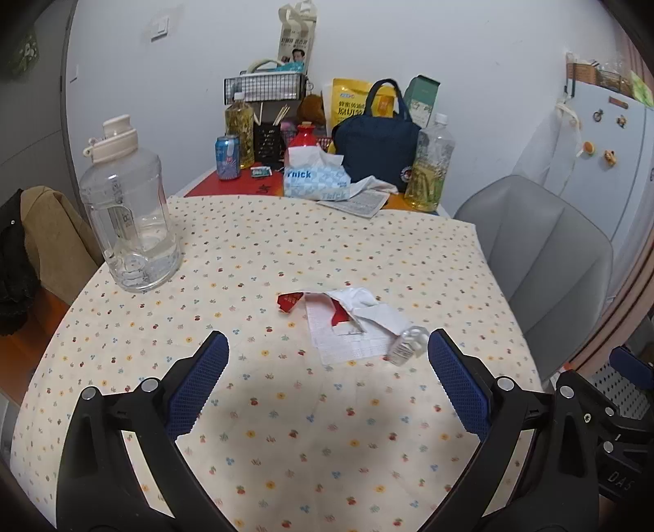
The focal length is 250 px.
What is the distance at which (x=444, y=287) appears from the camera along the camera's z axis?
34.9 cm

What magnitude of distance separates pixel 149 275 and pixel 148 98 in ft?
3.211

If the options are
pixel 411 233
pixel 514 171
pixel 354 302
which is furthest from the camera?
pixel 514 171

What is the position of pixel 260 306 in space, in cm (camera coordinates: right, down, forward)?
(-7.9, 5.3, 29.2)

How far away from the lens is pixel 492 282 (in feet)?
1.216

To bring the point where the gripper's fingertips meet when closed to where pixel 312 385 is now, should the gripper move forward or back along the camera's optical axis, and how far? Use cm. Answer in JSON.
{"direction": "forward", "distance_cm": 8.9}

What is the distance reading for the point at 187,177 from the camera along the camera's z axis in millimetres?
939

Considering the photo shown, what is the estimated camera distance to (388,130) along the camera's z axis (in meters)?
0.537

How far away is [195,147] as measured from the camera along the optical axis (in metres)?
0.859

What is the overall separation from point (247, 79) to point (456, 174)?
87.9cm

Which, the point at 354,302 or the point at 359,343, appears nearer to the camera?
the point at 359,343

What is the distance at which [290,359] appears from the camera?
240mm

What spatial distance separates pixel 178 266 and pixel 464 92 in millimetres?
1065

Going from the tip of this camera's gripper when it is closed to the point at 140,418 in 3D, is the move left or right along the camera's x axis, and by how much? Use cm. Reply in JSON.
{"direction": "left", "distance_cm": 5.3}

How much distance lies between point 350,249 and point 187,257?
10.16 inches

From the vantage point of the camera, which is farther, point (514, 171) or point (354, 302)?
point (514, 171)

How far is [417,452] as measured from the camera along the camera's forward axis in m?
0.168

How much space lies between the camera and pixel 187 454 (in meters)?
0.144

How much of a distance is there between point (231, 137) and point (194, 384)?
0.632 meters

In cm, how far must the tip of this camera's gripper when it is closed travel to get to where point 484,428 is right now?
9.3

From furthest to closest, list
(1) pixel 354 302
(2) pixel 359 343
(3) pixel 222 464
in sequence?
(1) pixel 354 302 → (2) pixel 359 343 → (3) pixel 222 464

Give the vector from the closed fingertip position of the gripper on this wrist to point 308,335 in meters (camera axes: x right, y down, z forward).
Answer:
(-0.019, 0.045, 0.136)

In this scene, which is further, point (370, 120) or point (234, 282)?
point (370, 120)

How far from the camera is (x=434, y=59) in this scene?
0.633 m

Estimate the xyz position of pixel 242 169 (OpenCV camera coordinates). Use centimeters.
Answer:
(-25.1, -27.4, 68.2)

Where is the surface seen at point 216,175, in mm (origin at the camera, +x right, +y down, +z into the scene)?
(-315, -246, 639)

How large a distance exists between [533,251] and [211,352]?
0.697m
